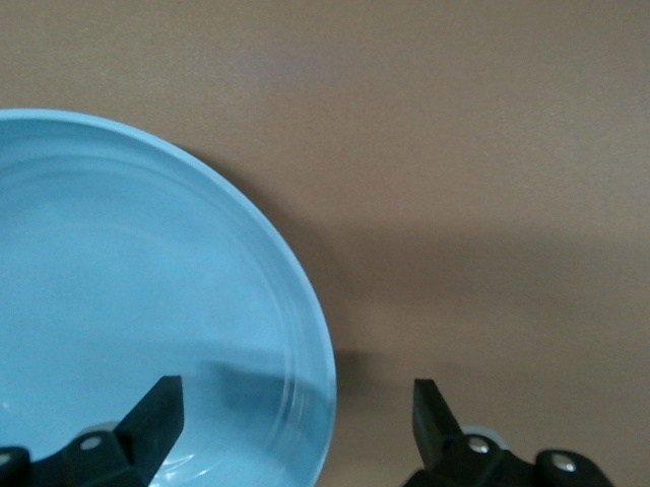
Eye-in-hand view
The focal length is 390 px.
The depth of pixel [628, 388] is 17 centimetres.
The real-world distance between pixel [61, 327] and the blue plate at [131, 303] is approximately 3 centimetres.
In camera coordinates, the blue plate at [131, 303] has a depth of 16 centimetres.
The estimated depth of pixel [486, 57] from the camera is 15 centimetres.
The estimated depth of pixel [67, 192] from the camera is 15 centimetres.
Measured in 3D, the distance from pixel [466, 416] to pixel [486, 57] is 15 centimetres.
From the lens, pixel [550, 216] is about 16 centimetres away.
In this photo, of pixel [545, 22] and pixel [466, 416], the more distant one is pixel [466, 416].
